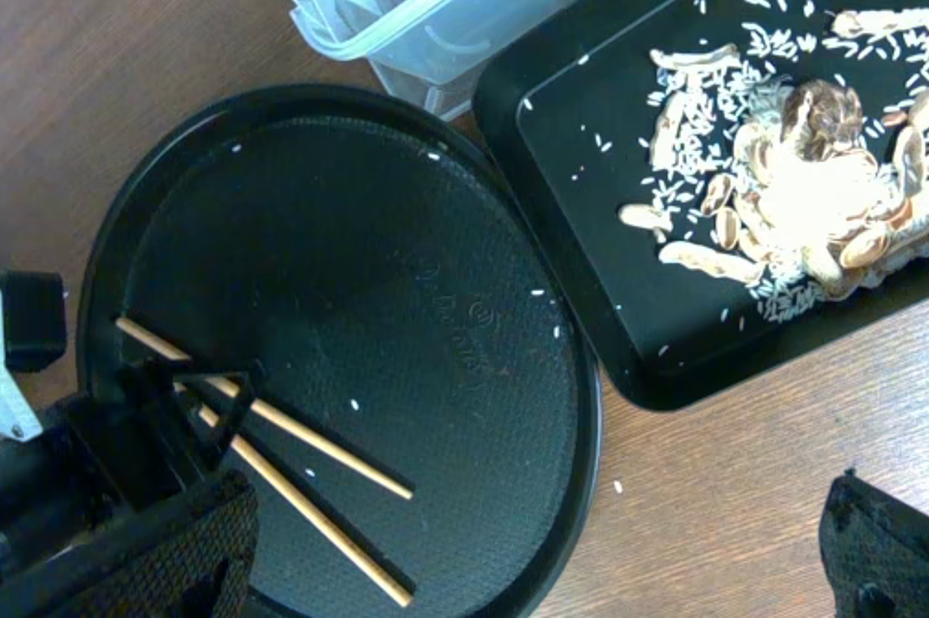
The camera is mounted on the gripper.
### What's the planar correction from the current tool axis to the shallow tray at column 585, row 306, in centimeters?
2.4 cm to the right, 6.5 cm down

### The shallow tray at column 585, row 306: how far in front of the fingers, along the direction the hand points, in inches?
7.9 in

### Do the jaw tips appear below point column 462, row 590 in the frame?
no

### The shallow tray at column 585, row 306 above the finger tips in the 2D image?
yes

